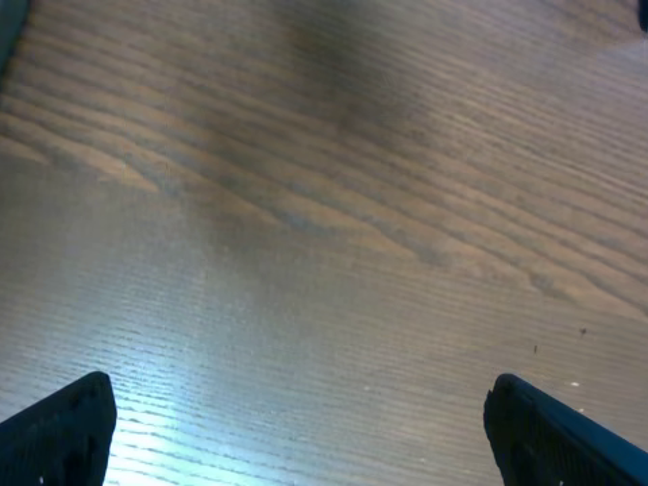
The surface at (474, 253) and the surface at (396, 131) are 92 millimetres apart.
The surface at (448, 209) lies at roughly 284 millimetres from the camera.
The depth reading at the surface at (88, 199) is 235 millimetres.
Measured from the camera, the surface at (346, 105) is 271 millimetres away.
